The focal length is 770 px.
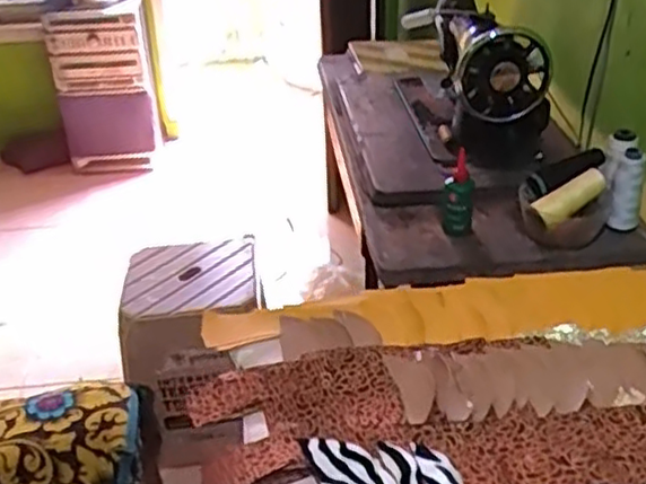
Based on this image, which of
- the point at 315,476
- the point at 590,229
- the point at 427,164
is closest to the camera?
the point at 315,476

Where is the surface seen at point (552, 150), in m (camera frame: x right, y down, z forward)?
(0.385, -0.153, 1.275)

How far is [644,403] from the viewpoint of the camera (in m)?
0.755

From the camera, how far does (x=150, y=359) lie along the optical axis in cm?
157.4

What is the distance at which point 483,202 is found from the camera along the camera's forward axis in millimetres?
1167

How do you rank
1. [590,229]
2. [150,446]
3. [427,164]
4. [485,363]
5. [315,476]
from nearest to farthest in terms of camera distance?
[315,476] → [485,363] → [590,229] → [427,164] → [150,446]

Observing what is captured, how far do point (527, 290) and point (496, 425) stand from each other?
0.230 metres

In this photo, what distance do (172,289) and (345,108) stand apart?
523 mm

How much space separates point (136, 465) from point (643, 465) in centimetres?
89.3

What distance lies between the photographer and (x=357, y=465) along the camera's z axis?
70.9 cm

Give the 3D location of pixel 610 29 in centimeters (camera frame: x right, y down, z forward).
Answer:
(46.2, -34.1, 122.6)

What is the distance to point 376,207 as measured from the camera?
1160 millimetres

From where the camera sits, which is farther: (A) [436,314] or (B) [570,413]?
(A) [436,314]

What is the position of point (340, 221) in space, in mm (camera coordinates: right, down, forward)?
(64, -74, 2781)

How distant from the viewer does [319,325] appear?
2.891 ft

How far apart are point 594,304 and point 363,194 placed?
1.440 ft

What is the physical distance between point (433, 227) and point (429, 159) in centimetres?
18.7

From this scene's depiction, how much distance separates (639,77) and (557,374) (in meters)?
0.607

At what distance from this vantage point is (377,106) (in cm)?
146.1

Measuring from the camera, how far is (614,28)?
122.1cm

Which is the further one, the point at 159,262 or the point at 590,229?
the point at 159,262

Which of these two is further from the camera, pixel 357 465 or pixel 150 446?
pixel 150 446

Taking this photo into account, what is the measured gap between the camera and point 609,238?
3.549 ft
